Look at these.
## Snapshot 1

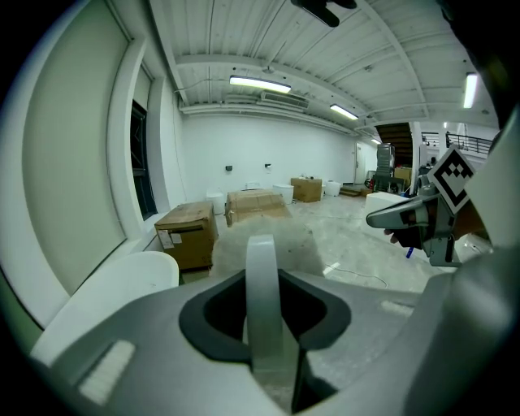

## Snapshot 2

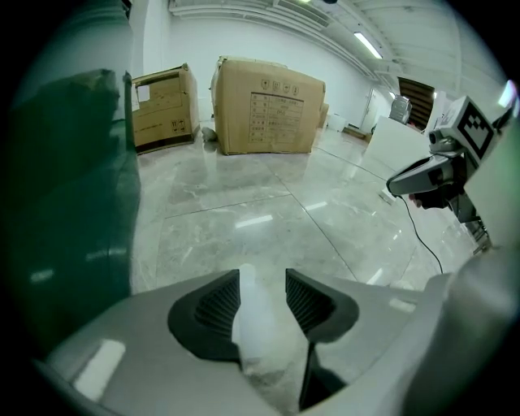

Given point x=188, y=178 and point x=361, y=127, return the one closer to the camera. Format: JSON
{"result": "point x=188, y=178"}

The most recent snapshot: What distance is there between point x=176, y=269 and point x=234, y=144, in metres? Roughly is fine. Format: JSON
{"result_m": 0.6}

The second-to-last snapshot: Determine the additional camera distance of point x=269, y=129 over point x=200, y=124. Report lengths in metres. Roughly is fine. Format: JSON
{"result_m": 0.6}

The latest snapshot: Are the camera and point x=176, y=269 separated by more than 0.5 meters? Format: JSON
{"result": false}

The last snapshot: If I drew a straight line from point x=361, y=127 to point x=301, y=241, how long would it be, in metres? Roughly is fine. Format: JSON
{"result_m": 6.5}

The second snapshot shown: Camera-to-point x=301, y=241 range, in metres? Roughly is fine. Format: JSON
{"result_m": 0.3}

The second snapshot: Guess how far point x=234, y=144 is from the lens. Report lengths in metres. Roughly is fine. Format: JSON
{"result_m": 0.6}

